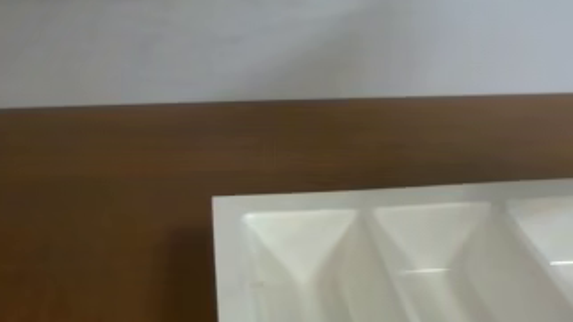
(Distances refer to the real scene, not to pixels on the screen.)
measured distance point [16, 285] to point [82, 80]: 27.9 cm
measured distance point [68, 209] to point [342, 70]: 31.4 cm
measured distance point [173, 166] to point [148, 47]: 14.9 cm
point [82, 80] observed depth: 57.8 cm
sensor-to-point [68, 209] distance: 42.9 cm
